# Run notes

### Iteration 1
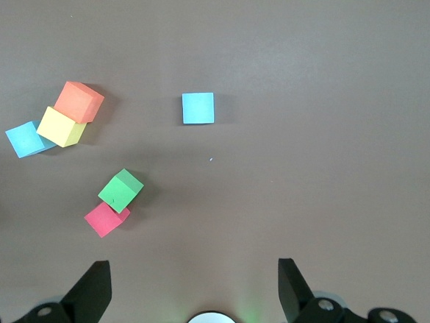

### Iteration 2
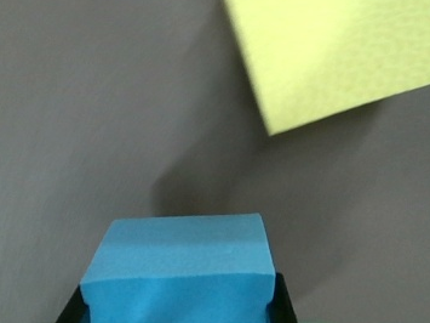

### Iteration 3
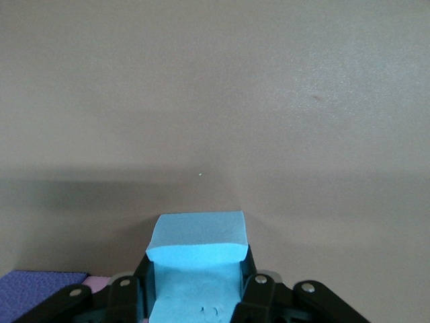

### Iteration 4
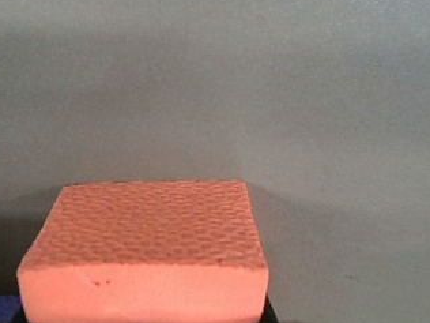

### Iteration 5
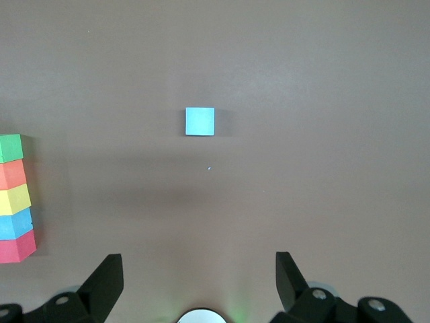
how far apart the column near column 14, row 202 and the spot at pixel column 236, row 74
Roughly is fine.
Around 599 millimetres.
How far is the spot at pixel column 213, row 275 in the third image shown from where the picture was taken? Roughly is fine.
Around 128 millimetres.
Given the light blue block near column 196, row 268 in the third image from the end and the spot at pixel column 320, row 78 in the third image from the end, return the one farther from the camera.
The spot at pixel column 320, row 78 in the third image from the end.
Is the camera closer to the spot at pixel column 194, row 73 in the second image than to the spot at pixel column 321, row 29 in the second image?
No.
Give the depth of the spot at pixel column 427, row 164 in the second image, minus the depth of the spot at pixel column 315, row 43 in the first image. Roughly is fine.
-375 millimetres.
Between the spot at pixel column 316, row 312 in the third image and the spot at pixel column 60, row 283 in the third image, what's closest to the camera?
The spot at pixel column 316, row 312 in the third image.
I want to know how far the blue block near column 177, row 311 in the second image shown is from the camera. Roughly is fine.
Around 133 millimetres.
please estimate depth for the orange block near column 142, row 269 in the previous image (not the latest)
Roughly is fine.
Around 125 millimetres.
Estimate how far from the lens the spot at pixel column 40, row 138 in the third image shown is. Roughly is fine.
Around 188 millimetres.
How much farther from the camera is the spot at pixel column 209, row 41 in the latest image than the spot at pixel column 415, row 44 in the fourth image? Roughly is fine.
412 millimetres.
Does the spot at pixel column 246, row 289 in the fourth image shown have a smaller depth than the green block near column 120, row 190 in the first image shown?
Yes.
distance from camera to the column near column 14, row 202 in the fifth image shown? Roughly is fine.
Around 605 millimetres.
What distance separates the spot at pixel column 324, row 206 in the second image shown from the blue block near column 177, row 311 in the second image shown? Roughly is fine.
Around 102 millimetres.
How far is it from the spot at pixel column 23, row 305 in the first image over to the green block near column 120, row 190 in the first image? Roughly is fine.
Around 444 millimetres.
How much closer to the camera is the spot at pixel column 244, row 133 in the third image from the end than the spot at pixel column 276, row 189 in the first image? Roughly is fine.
464 millimetres.
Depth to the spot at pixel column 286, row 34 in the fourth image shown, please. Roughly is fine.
Around 165 millimetres.
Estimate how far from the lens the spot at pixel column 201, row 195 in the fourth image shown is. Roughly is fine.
Around 167 millimetres.
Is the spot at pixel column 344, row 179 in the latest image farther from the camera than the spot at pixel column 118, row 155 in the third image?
Yes.
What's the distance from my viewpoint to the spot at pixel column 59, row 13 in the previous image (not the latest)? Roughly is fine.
Around 160 millimetres.
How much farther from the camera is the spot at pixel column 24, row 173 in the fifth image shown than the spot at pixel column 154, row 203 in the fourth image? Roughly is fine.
478 millimetres.
